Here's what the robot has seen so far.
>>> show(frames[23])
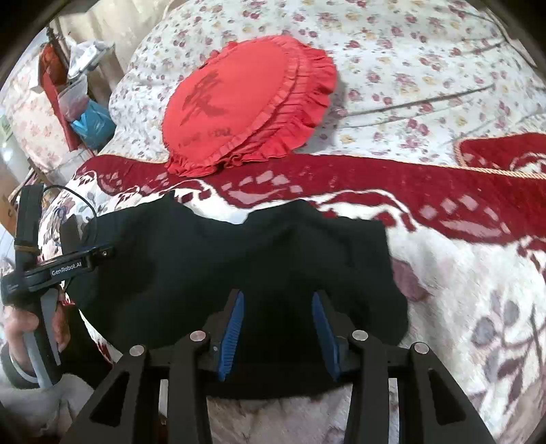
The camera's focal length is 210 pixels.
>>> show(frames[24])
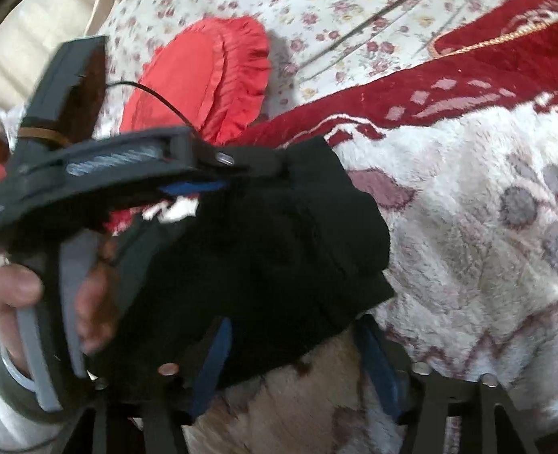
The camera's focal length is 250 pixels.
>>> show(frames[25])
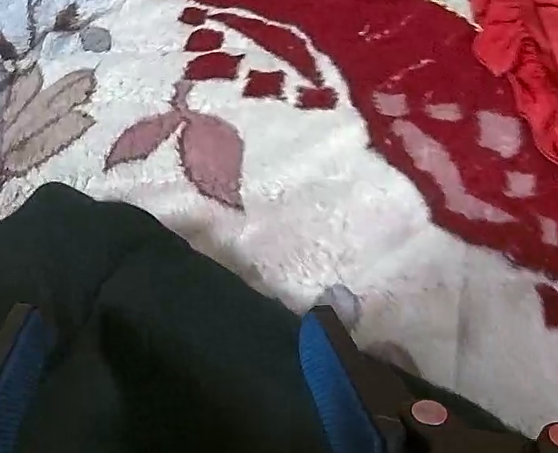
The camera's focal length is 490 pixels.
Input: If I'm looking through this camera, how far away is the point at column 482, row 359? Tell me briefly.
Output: 16.6 centimeters.
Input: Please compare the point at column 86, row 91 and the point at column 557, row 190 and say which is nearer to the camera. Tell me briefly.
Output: That would be the point at column 557, row 190.
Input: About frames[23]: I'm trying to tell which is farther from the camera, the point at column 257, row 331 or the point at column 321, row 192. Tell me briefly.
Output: My answer is the point at column 321, row 192.
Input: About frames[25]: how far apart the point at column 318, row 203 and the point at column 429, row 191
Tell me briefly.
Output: About 4.8 centimeters, straight-line.
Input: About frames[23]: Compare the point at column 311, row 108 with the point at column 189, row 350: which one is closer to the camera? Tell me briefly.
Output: Looks like the point at column 189, row 350.
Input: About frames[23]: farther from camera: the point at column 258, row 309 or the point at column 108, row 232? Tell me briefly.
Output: The more distant is the point at column 108, row 232.
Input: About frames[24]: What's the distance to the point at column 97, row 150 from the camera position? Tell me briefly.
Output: That's 7.1 centimeters.
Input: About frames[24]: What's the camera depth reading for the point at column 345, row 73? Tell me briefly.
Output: It's 35.6 centimeters away.
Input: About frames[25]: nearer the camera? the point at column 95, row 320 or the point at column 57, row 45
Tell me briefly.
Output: The point at column 95, row 320 is closer to the camera.
